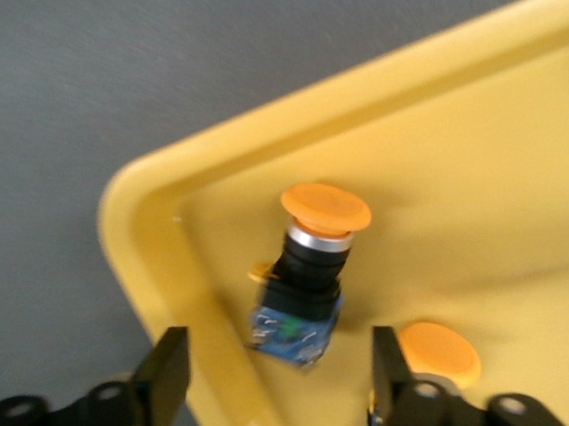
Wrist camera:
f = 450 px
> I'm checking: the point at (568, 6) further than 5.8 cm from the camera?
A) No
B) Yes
B) Yes
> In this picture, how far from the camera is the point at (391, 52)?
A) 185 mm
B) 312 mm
A) 185 mm
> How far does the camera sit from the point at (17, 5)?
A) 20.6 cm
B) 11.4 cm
A) 20.6 cm
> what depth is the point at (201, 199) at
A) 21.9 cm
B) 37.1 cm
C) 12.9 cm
A) 21.9 cm
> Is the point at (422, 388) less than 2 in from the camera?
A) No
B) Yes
A) No
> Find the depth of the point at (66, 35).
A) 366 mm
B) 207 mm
B) 207 mm
